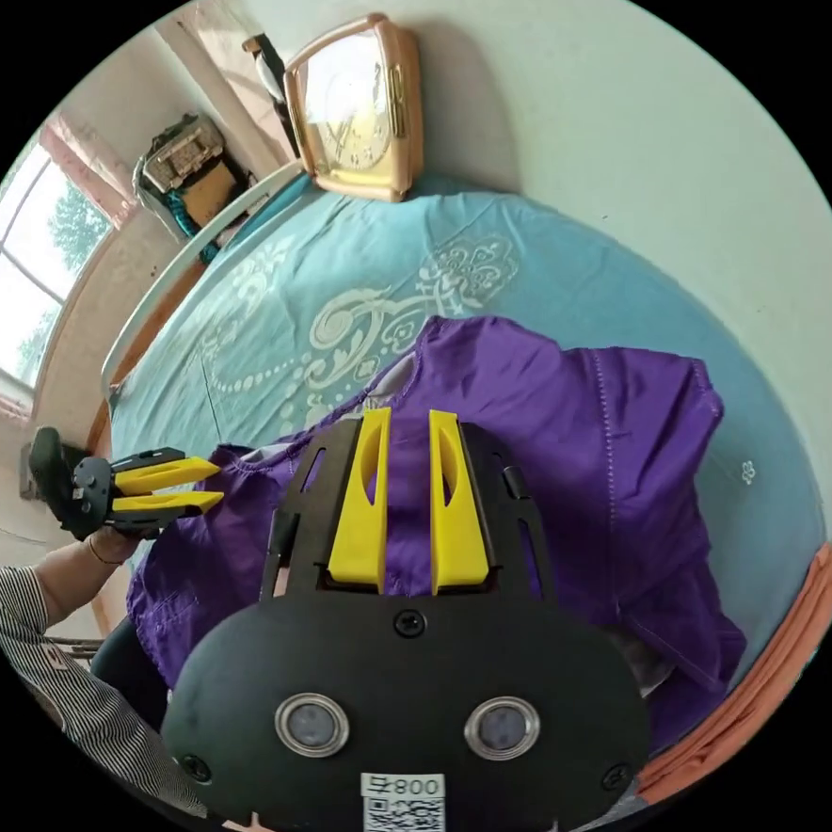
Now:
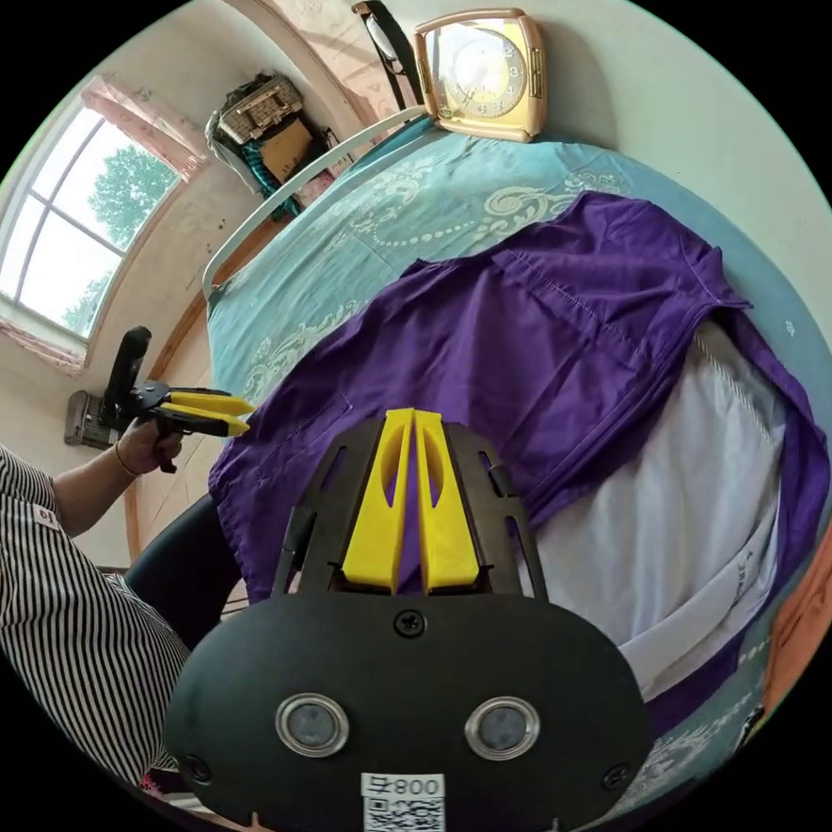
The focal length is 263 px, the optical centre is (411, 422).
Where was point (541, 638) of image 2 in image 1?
on the gripper
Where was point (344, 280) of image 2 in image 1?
[187, 429]
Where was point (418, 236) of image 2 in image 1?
[242, 380]
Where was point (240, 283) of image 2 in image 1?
[130, 390]
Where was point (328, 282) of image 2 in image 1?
[177, 426]
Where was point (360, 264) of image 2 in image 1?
[198, 410]
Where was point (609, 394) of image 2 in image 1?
hidden
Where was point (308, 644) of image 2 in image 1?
on the gripper
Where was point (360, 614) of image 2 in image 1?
on the gripper
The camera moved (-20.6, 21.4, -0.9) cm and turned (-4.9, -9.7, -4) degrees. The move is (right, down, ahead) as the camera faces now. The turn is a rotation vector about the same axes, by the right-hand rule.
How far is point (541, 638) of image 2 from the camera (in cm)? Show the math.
In image 1: it moves with the camera, so can't triangulate
Depth ≈ 4.0 cm
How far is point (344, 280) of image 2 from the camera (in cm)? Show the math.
In image 1: (187, 429)
Lens distortion: too large to triangulate
Depth ≈ 43.9 cm
